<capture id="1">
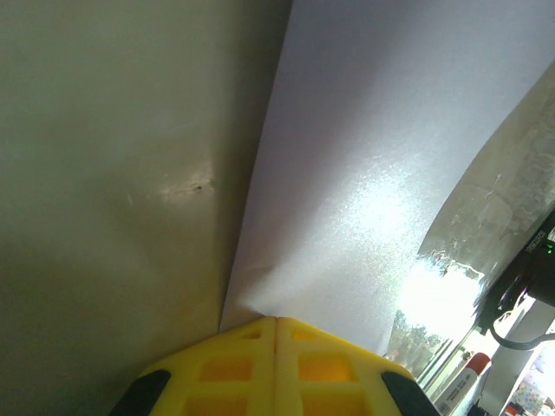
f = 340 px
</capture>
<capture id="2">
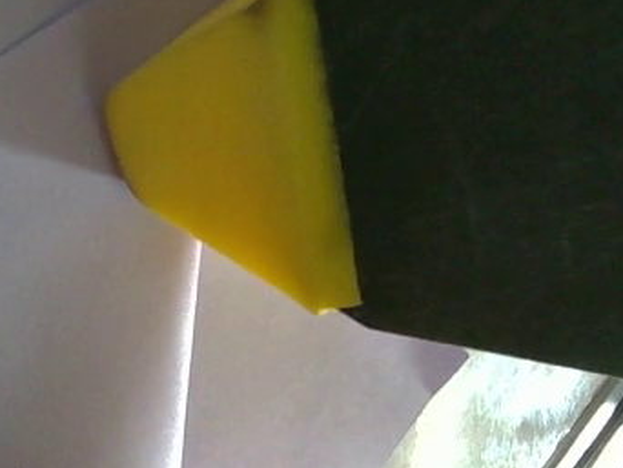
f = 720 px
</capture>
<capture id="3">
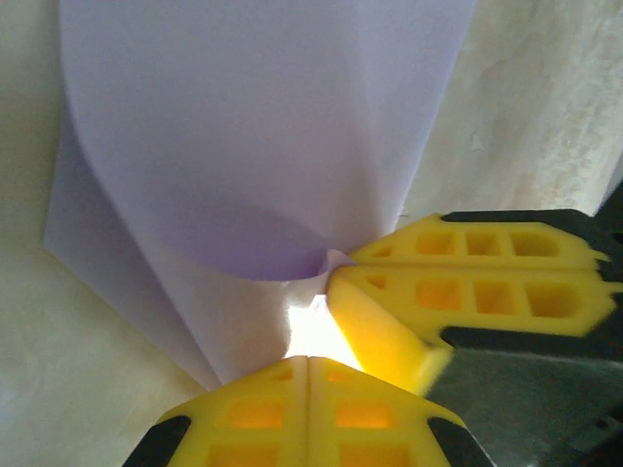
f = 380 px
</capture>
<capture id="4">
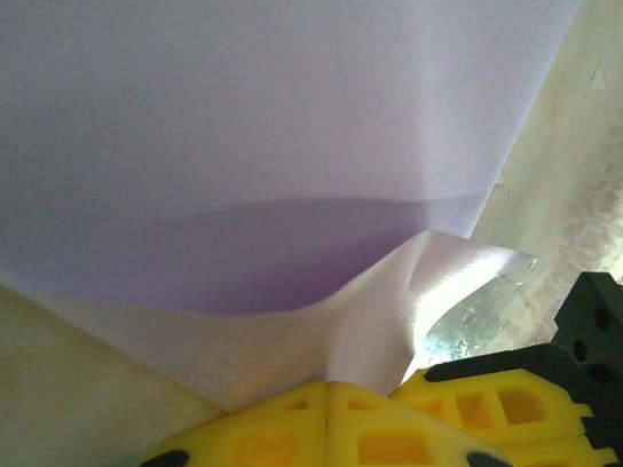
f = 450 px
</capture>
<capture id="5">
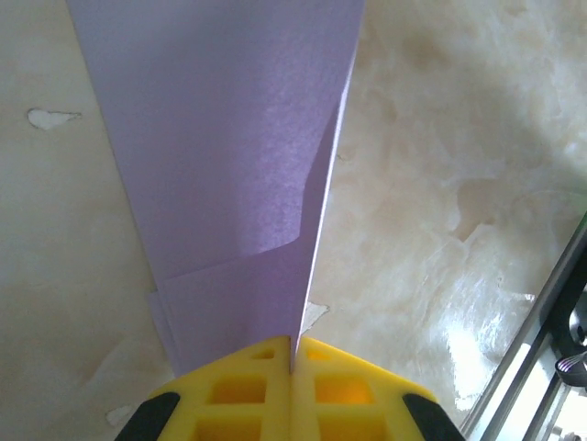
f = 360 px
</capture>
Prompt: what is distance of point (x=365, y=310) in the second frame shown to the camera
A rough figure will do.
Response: 0.08 meters

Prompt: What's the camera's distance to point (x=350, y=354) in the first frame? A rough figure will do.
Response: 0.07 meters

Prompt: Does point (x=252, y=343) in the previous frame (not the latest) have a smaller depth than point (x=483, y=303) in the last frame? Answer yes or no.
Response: Yes

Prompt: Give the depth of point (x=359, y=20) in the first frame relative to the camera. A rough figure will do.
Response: 0.07 meters

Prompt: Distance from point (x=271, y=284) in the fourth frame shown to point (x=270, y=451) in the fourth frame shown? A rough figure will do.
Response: 0.03 meters

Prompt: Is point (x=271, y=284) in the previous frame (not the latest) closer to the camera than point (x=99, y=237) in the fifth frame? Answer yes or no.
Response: Yes

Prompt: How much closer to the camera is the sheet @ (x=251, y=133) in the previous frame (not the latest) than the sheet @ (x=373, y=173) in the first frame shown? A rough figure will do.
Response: 0.05 meters

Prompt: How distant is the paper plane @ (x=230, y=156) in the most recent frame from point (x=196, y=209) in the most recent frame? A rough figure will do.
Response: 0.02 meters

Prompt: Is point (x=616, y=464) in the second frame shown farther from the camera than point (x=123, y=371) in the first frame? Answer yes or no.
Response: Yes

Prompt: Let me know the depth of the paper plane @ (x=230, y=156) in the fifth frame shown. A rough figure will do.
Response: 0.12 meters

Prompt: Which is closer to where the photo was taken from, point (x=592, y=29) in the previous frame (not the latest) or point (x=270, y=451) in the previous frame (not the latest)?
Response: Point (x=270, y=451) in the previous frame (not the latest)

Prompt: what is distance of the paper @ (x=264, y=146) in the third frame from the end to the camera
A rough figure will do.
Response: 0.08 meters

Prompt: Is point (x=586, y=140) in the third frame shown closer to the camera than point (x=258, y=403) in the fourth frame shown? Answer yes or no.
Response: No

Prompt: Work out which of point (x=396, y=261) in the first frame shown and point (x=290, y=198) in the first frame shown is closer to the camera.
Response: Point (x=290, y=198) in the first frame shown

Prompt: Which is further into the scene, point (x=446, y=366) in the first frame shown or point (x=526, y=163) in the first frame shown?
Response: Point (x=446, y=366) in the first frame shown

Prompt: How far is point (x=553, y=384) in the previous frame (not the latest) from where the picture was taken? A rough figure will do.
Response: 0.11 meters

